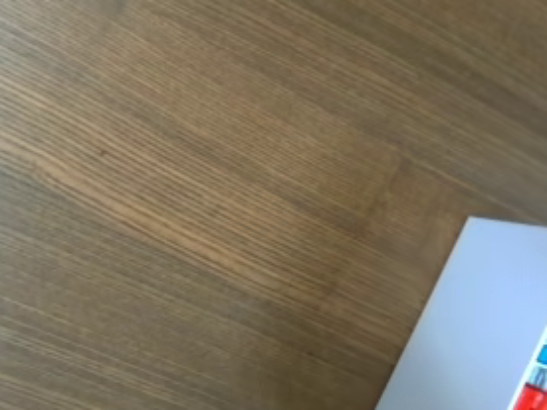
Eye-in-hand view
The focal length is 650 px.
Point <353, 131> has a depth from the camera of 13 inches.
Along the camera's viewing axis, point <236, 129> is 13 inches out.
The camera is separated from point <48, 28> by 12 inches.
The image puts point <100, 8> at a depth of 12 inches.
